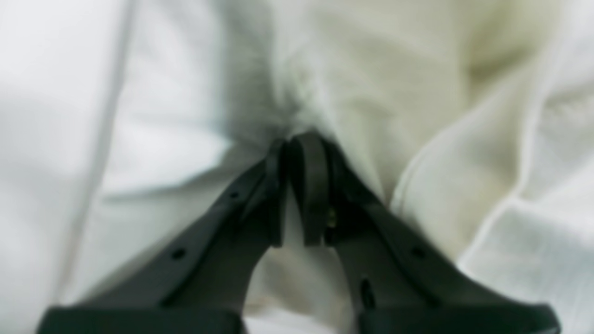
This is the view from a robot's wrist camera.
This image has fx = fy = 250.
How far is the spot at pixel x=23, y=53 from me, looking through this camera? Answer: The depth is 3.8in.
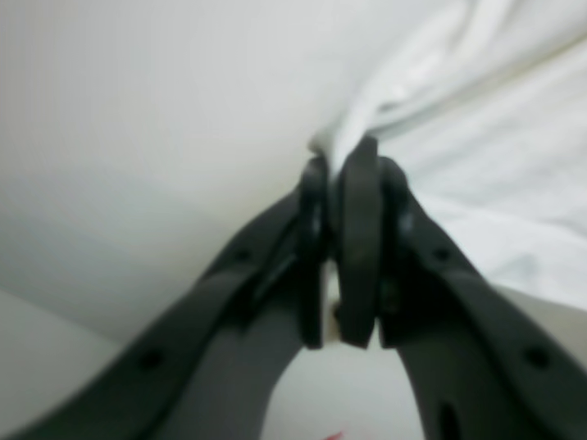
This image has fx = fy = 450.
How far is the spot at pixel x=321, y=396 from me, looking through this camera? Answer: The depth is 23.3in.
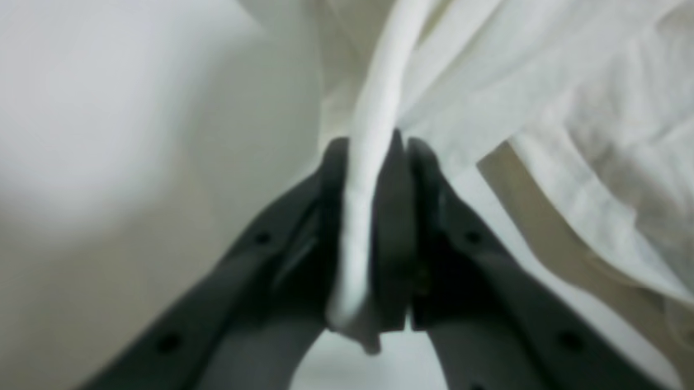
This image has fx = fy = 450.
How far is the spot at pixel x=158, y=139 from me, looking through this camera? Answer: The depth is 6.7in.
